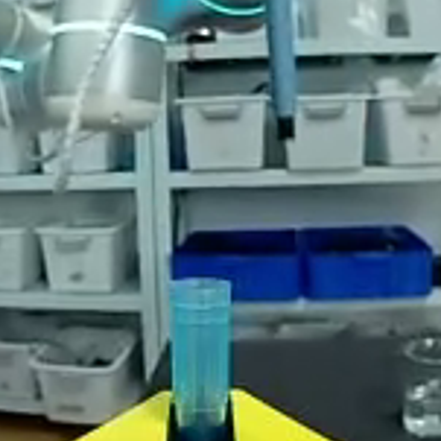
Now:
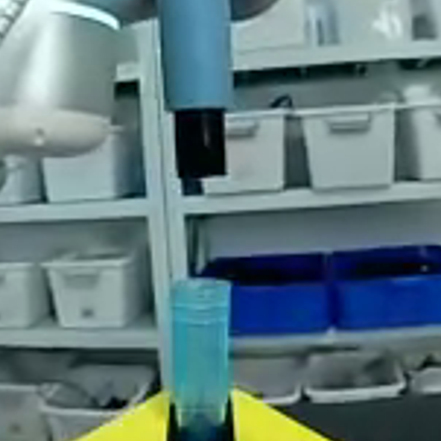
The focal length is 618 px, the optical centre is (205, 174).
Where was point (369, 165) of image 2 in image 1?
[341, 149]
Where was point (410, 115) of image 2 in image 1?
[381, 105]
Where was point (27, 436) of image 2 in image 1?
[16, 393]
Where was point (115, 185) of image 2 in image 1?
[106, 158]
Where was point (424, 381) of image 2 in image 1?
hidden
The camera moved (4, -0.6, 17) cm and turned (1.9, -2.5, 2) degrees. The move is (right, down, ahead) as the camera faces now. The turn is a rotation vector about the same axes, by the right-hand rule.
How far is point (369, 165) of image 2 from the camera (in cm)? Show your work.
Match in image 1: (341, 149)
Lens distortion: too large to triangulate
Depth by eye ≈ 171.4 cm
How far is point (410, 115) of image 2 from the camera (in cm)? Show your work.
Match in image 1: (381, 105)
Lens distortion: too large to triangulate
Depth by eye ≈ 171.1 cm
